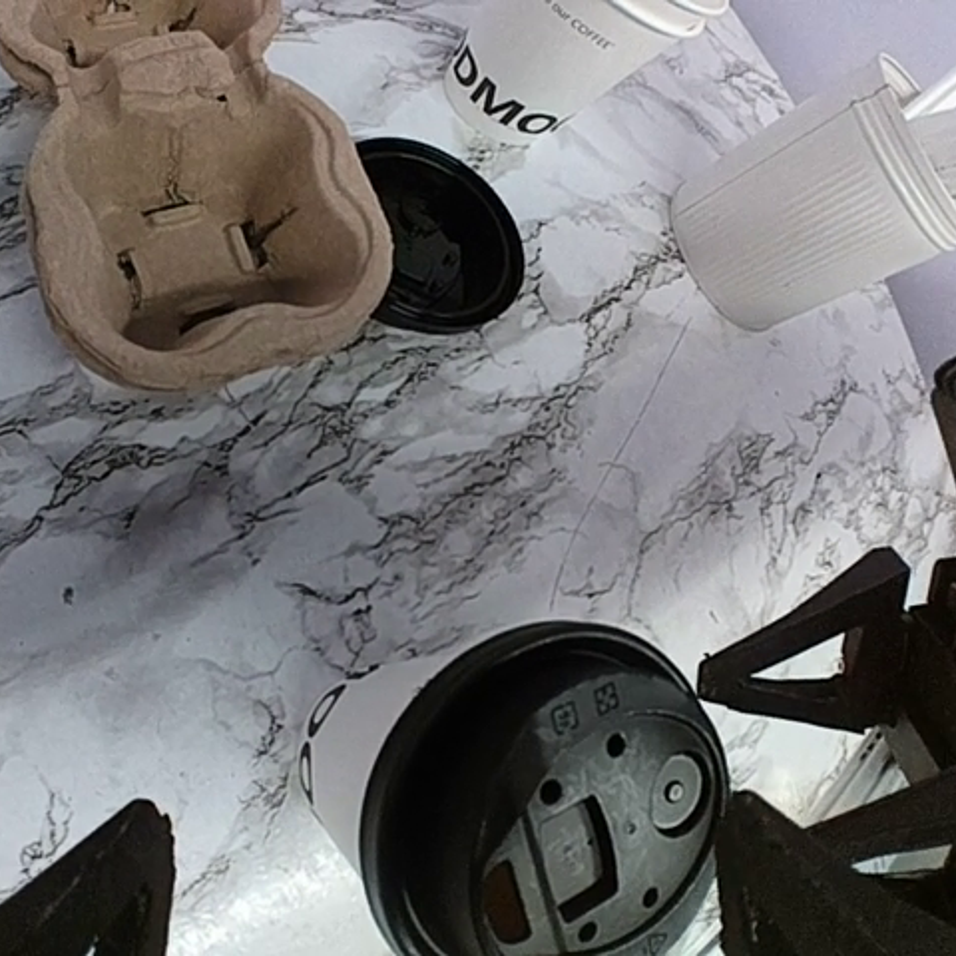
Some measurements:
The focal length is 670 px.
Best lateral move for the gripper to clear the brown pulp cup carrier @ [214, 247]: right.
Which way the brown pulp cup carrier moves to reach the black lid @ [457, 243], left or right in the image: right.
best vertical move in the frame to get closer to the black lid: up
